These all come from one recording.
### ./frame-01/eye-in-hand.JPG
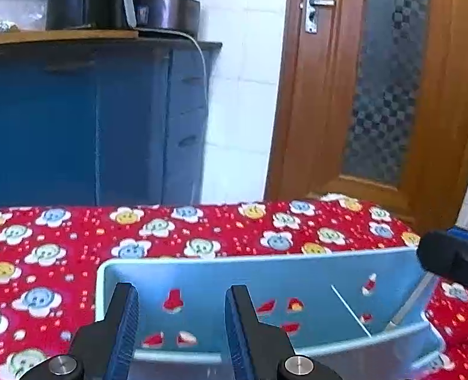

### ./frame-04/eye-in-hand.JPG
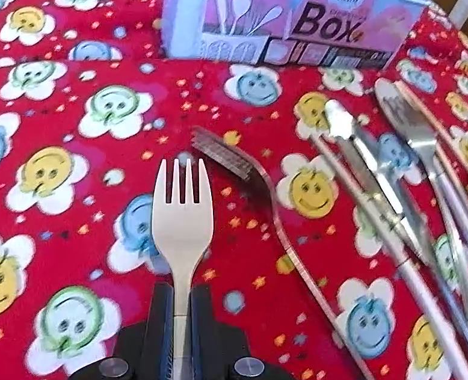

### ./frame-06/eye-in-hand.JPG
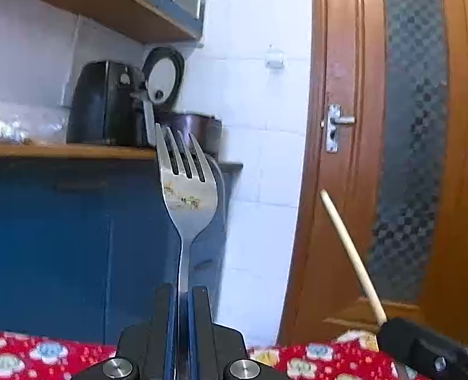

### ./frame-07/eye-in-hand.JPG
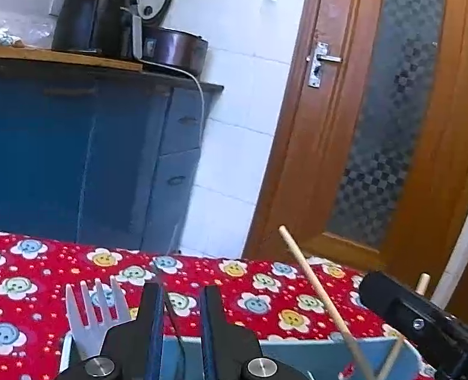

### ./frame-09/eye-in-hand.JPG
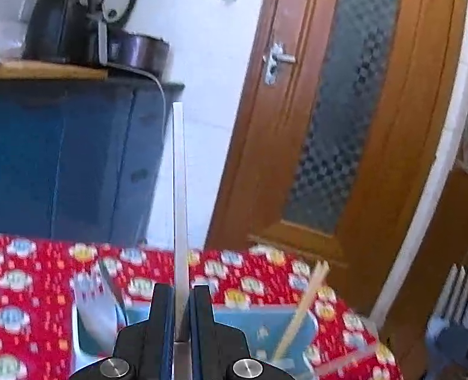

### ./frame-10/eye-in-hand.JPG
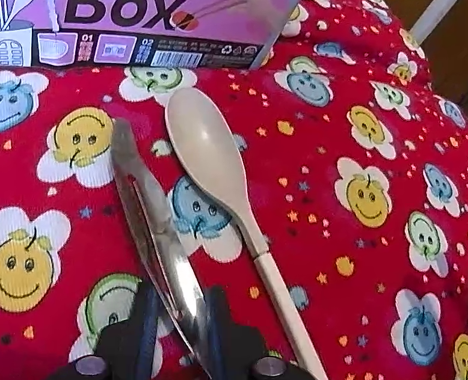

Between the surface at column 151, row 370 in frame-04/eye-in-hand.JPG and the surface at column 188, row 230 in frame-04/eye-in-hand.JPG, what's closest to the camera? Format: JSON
{"answer": "surface at column 151, row 370 in frame-04/eye-in-hand.JPG"}
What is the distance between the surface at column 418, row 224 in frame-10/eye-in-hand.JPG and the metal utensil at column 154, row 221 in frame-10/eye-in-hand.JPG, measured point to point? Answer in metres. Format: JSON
{"answer_m": 0.144}
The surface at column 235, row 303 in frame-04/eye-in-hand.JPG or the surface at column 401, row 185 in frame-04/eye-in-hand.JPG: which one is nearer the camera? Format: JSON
{"answer": "surface at column 235, row 303 in frame-04/eye-in-hand.JPG"}
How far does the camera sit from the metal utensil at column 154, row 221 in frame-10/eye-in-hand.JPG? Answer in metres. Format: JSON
{"answer_m": 0.131}
